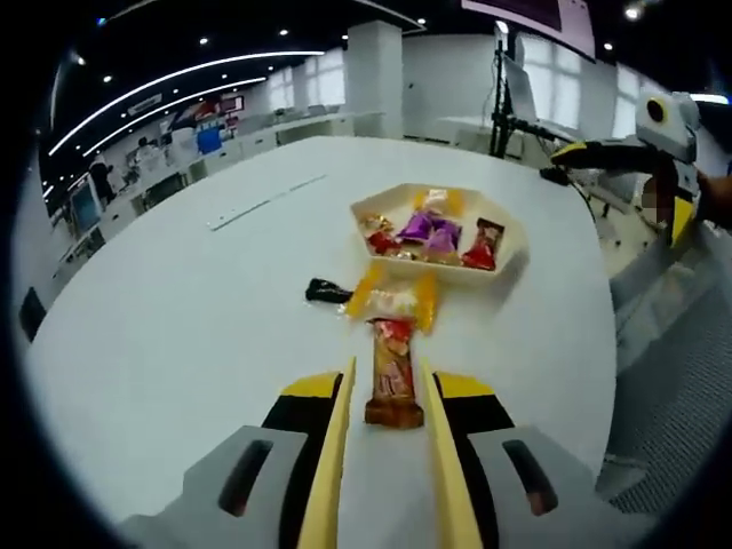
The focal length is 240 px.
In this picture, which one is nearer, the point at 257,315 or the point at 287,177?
the point at 257,315

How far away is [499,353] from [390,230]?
0.19 metres

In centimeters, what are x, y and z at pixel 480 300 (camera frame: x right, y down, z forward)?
(9.2, 2.8, 21.6)

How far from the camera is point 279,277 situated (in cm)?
25.0

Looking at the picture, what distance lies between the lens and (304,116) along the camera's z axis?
12.071ft

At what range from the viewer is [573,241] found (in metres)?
0.29

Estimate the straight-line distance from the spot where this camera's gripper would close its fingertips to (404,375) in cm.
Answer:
3.6

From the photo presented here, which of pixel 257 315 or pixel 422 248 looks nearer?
pixel 257 315

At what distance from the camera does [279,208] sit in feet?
1.28

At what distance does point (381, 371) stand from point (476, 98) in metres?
4.69

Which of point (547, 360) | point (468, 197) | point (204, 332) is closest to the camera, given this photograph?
point (547, 360)

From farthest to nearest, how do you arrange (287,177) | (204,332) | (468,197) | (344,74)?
1. (344,74)
2. (287,177)
3. (468,197)
4. (204,332)

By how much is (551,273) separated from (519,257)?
0.05 m

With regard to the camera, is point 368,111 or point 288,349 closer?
point 288,349

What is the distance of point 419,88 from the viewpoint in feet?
12.02

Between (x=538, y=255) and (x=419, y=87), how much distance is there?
4913mm

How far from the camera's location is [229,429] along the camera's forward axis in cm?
12.1

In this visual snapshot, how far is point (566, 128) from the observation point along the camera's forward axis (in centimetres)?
268.1

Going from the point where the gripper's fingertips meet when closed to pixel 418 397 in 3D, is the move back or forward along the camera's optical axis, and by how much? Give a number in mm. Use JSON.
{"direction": "forward", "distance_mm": 25}

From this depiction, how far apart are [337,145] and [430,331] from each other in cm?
83.9

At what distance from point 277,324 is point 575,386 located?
26.6 centimetres

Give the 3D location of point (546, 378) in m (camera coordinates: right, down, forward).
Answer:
(0.129, 0.085, 0.147)

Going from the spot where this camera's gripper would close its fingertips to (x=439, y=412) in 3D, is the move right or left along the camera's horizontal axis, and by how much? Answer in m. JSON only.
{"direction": "right", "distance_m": 0.021}

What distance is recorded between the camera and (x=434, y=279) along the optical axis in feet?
0.69

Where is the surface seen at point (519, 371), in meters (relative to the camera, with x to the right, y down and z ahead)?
(0.106, 0.078, 0.156)

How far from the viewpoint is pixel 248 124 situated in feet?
9.08

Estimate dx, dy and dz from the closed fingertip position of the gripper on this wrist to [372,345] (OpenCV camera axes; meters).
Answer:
(-0.007, 0.008, 0.060)
